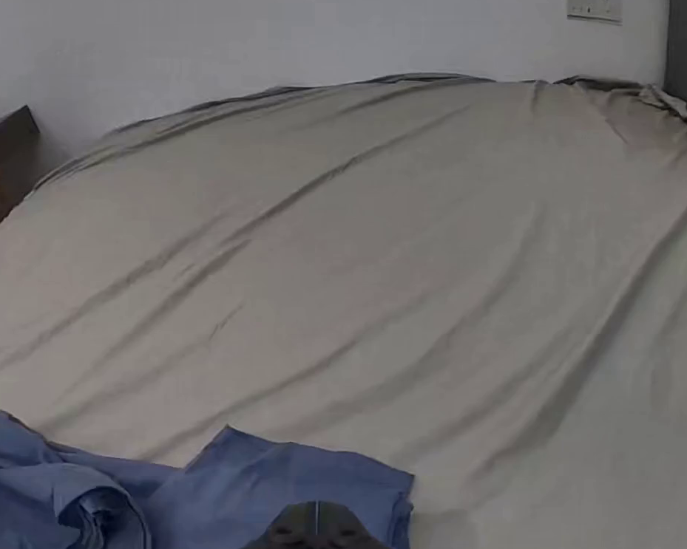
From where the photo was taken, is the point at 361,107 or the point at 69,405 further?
the point at 361,107

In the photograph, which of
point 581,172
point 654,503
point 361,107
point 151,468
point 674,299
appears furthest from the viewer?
point 361,107

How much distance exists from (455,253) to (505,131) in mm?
448

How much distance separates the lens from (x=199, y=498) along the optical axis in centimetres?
29.5

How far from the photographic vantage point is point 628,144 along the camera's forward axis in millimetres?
732

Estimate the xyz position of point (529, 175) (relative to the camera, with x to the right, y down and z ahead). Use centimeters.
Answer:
(30.9, -17.1, 65.5)

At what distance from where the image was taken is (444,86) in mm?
1115

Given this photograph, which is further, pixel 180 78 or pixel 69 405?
pixel 180 78

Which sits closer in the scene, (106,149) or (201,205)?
(201,205)

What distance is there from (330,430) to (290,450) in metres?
0.044

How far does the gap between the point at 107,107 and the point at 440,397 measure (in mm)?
1562

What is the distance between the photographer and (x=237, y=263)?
1.856 ft

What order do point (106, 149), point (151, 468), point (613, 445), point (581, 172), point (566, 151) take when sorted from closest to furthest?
1. point (613, 445)
2. point (151, 468)
3. point (581, 172)
4. point (566, 151)
5. point (106, 149)

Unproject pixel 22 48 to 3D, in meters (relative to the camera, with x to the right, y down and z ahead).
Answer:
(-1.187, -0.928, 1.161)

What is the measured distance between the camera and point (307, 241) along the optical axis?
0.580 metres

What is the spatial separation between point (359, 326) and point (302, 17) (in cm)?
107.1

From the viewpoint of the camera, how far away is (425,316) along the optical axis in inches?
17.41

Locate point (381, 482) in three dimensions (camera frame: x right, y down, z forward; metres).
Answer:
(0.031, 0.159, 0.295)

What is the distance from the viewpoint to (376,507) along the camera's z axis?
0.268m

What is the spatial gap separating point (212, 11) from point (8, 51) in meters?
0.899

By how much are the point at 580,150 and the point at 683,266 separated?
0.352 metres

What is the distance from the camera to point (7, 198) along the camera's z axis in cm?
137.5

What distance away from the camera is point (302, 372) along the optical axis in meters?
0.406
